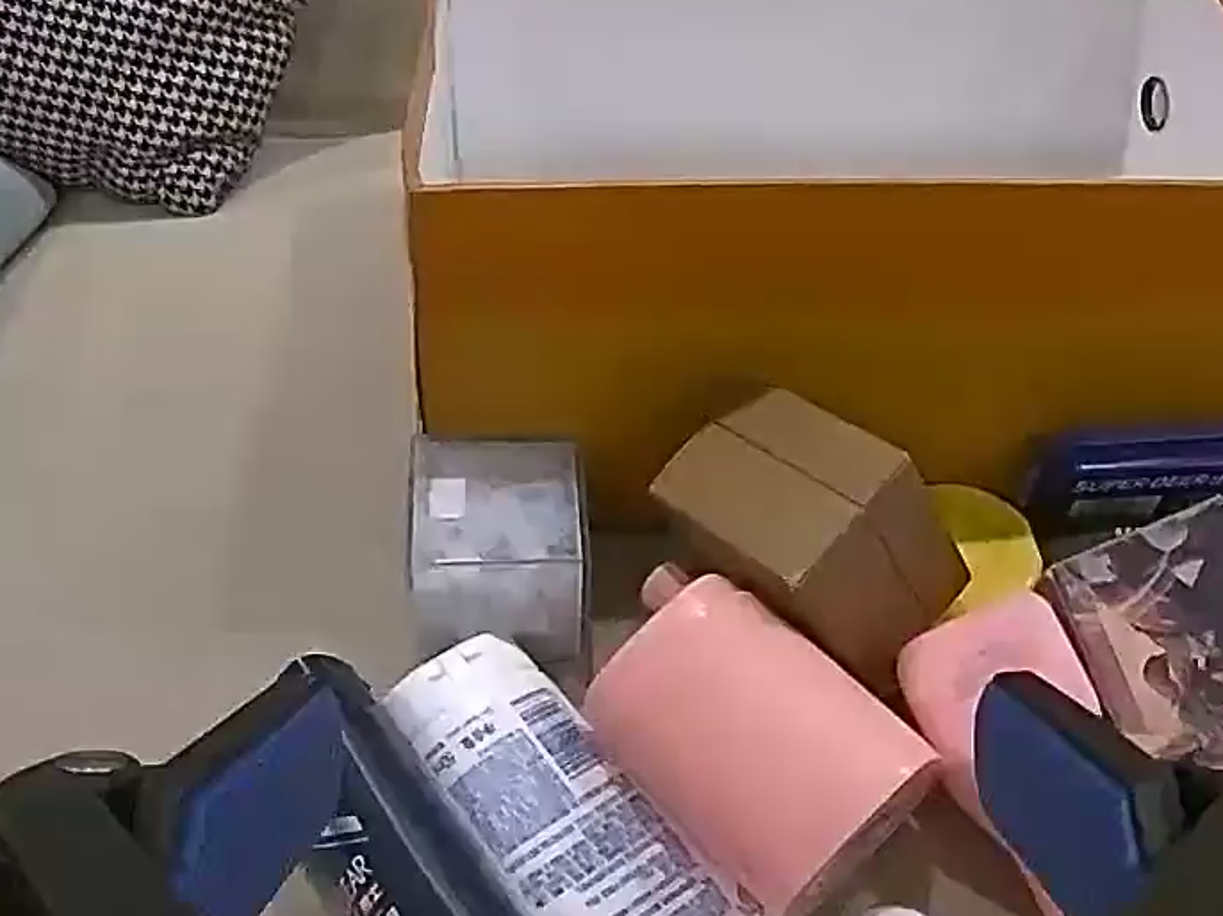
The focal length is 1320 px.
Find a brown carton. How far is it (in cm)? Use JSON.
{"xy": [812, 517], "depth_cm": 29.1}
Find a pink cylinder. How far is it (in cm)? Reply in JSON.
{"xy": [756, 756], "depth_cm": 26.9}
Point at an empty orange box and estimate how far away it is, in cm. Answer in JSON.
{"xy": [901, 298], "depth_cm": 32.5}
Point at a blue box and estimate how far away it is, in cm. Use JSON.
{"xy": [1168, 469], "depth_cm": 35.3}
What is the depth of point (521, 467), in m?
0.327
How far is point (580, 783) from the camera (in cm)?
28.1
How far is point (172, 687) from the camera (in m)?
0.324
